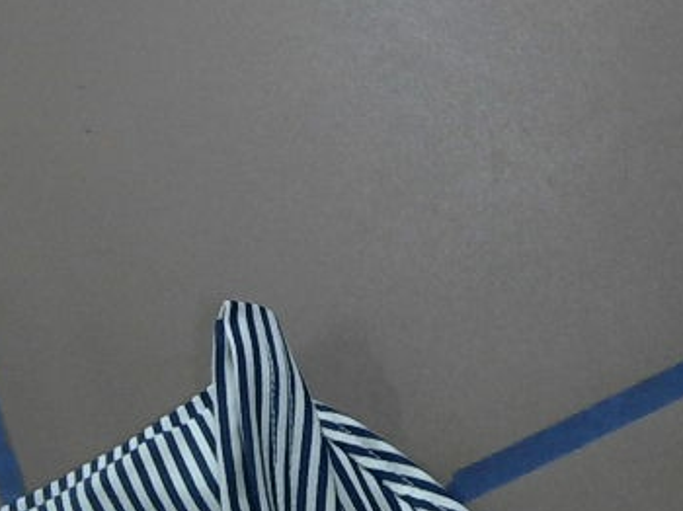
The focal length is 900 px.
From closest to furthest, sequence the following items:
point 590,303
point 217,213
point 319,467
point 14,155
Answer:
point 319,467 → point 590,303 → point 217,213 → point 14,155

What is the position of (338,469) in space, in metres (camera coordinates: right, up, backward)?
(-0.001, -0.066, -0.277)

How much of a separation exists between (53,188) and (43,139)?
0.023 metres

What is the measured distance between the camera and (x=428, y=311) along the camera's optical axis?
0.995 feet

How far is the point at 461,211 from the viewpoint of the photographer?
0.315 metres

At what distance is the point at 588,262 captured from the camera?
0.990ft

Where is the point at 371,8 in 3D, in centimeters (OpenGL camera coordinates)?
(1.1, 9.5, -35.3)

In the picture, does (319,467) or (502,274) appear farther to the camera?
(502,274)

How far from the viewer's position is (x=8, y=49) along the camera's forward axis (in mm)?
374

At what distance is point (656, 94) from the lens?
1.054 feet

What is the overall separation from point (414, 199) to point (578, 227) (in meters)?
0.056

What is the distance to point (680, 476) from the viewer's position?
0.272 meters

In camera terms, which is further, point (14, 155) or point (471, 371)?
point (14, 155)

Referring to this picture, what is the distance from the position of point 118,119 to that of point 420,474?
0.591 ft

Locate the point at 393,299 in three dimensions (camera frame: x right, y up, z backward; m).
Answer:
(0.017, -0.015, -0.306)

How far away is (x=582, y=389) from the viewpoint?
286 mm

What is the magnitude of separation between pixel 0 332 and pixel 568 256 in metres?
0.203

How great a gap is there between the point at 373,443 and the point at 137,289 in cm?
10.4

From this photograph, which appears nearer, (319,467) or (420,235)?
(319,467)

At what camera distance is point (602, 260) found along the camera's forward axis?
301mm

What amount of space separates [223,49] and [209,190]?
0.201ft

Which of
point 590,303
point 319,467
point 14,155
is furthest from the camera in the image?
point 14,155

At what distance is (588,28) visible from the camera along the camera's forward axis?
1.099 feet
